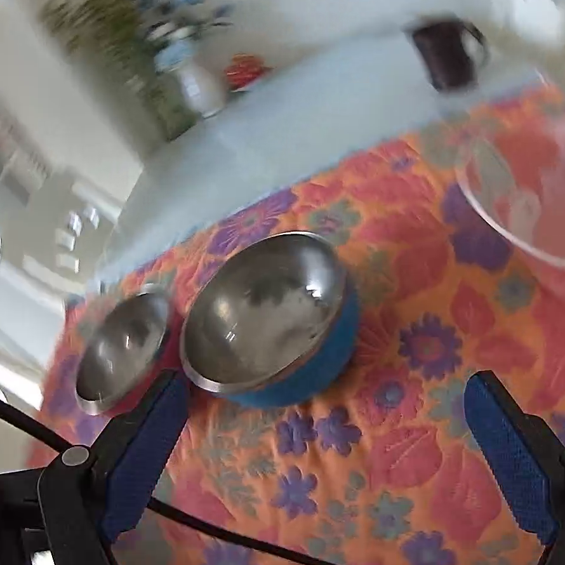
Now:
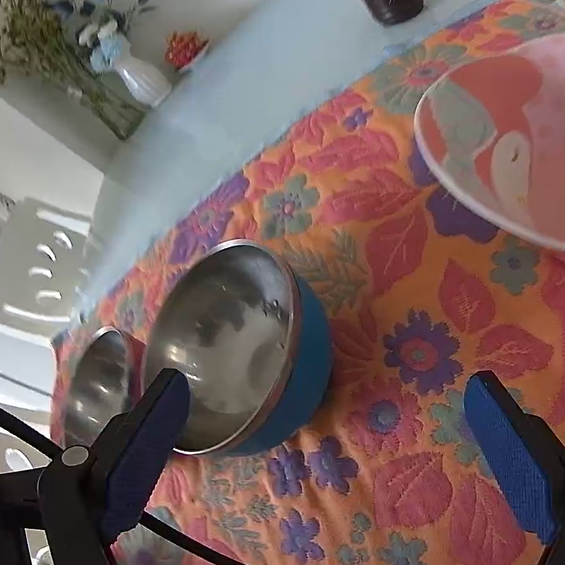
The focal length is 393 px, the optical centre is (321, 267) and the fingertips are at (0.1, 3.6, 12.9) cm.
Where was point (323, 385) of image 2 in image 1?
[342, 363]
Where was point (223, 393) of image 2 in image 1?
[252, 355]
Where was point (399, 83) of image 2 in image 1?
[442, 141]
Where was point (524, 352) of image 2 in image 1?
[514, 355]
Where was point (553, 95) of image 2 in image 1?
out of view
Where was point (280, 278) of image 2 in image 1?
[331, 264]
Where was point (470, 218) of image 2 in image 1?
[484, 251]
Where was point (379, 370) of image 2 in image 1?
[392, 357]
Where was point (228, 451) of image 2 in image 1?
[248, 396]
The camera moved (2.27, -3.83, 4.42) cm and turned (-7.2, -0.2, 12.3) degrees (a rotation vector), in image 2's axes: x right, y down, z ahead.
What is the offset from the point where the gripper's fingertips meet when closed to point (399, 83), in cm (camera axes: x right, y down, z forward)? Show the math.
Same point in image 1: (442, 141)
Lens distortion: too large to triangulate
Depth: about 30.2 cm
Right of the camera: about 6.6 cm
Down from the camera: about -15.6 cm
From the fingertips = (right, down, depth) - fingertips = (6.6, -15.6, 30.2) - (0.1, 3.6, 12.9) = (6.5, -19.2, 17.3) cm
If I closed now, would that point be between the fingertips? no
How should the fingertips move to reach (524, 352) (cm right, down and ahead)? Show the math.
Same point in image 1: (514, 355)
Lens distortion: noticeable, but triangulation still works here
Corrected for the turn = (514, 355) rotated by (7.2, 0.2, -12.3) degrees = (522, 262)
Parallax in y = 262 - 352 = -90 px
Pixels from centre = 262 - 267 = -5 px
Depth = (focal length * move down - pixels from centre * move ahead) / parallax = (393 * (-3.83) - (-5) * 4.42) / (-90) = (-1505.19 - (-22.1)) / (-90) = -1483.09 / (-90) = 16.5 cm
Right of the camera: about 9.6 cm
Down from the camera: about 4.0 cm
From the fingertips = (right, down, depth) - fingertips = (9.6, 4.0, 16.5) - (0.1, 3.6, 12.9) = (9.5, 0.4, 3.6) cm
If I closed now, would that point be between the fingertips? no
